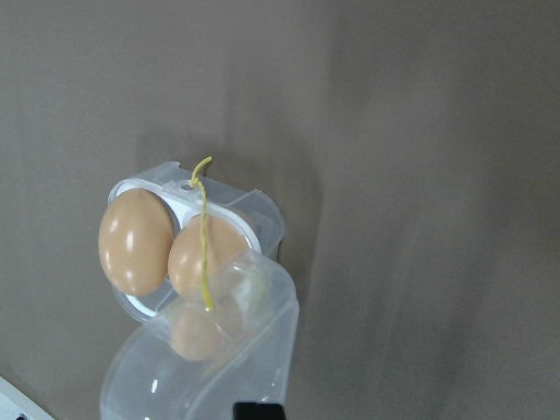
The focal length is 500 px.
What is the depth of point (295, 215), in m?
0.275
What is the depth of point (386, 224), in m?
0.246
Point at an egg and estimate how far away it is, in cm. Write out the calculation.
Position in the image: (135, 240)
Edges: (125, 292), (144, 189)
Span in pixels = sqrt((144 - 125)^2 + (292 - 189)^2) = 105 px
Real span: about 5.7 cm
Distance from the camera = focal length * real span / span in pixels = 500 * 5.7 / 105 = 27.1 cm
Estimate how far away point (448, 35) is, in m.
0.202
